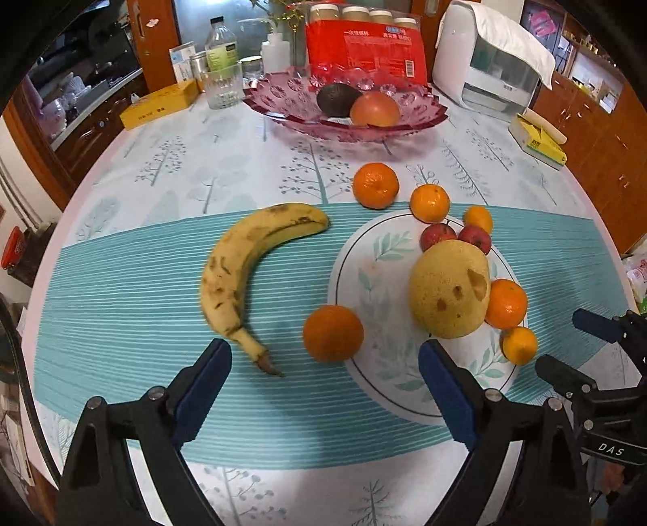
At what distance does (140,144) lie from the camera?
12.98 inches

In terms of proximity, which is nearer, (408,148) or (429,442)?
(429,442)

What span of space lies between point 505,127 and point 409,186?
463 millimetres

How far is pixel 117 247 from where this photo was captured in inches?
8.54

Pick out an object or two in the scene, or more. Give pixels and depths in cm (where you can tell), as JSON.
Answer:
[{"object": "reddish fruit", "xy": [373, 109], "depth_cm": 25.2}, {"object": "white plate", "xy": [364, 263], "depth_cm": 21.1}, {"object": "large yellow pear", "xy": [449, 289], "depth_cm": 13.9}, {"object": "pink glass bowl", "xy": [282, 105]}, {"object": "avocado", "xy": [337, 99], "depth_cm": 29.6}]

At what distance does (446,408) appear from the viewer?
78 millimetres

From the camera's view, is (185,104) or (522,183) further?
(185,104)

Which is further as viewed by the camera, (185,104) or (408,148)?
(185,104)

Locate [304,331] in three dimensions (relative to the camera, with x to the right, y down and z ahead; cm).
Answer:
(-1.1, 3.7, 15.5)

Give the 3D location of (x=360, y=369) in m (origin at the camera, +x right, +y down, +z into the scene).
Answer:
(0.028, 0.069, 0.169)

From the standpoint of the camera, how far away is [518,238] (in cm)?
23.4

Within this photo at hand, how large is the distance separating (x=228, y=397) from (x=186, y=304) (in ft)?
0.281

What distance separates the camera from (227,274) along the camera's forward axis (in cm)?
17.3

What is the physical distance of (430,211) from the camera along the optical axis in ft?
0.703

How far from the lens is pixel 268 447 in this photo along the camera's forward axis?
140 mm

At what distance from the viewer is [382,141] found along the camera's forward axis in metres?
0.306

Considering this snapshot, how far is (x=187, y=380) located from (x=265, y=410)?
97 mm

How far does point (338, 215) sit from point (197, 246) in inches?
5.51
